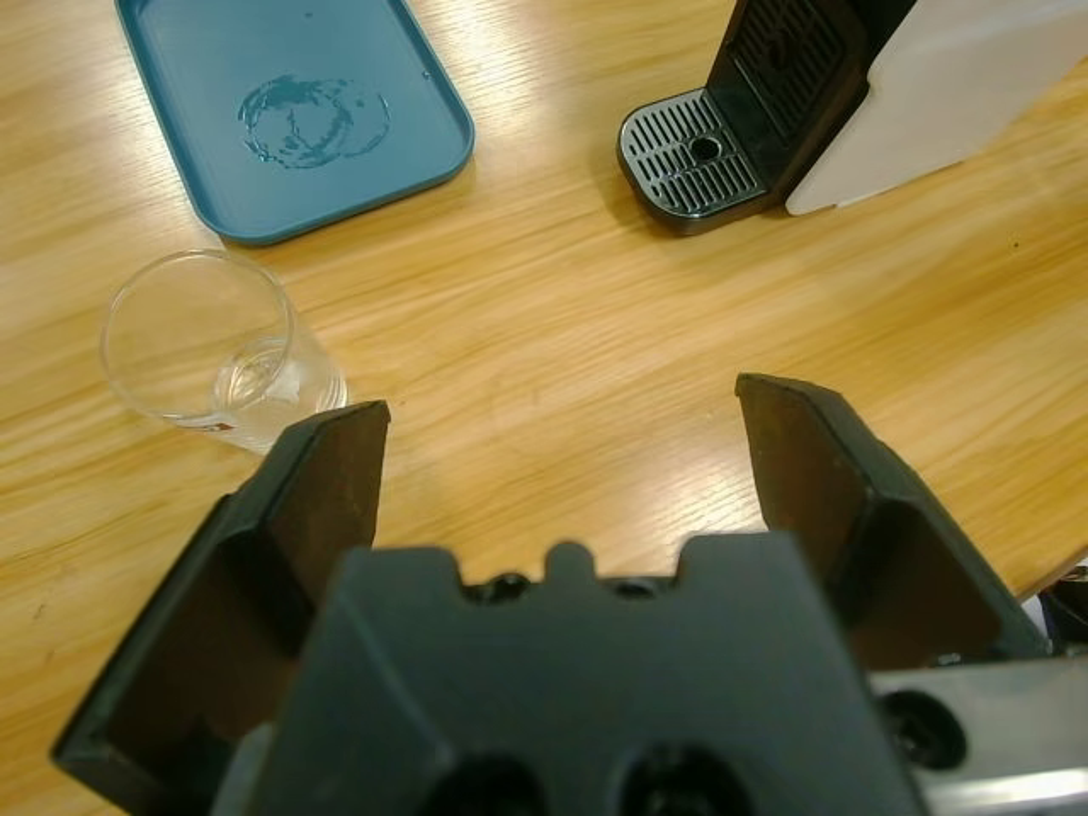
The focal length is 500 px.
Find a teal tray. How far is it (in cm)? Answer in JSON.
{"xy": [291, 119], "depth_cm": 31.1}
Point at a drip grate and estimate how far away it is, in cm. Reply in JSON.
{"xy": [697, 153], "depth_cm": 31.1}
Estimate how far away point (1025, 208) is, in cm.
36.5
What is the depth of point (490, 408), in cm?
28.7
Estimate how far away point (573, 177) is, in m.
0.33
